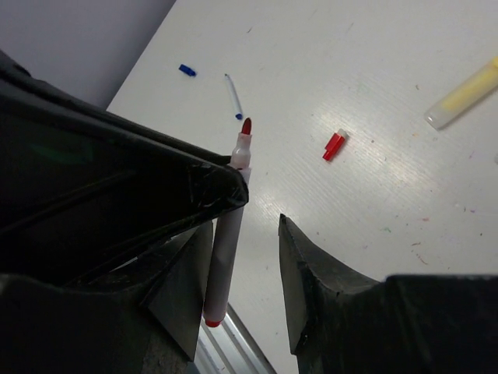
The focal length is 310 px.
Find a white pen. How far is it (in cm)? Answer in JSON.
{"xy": [227, 231], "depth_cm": 11.5}
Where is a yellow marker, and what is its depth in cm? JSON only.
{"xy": [483, 82], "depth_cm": 30.2}
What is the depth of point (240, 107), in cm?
47.0
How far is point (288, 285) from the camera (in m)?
0.10
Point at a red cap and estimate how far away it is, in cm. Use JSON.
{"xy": [334, 144], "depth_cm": 37.0}
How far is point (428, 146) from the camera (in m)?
0.33
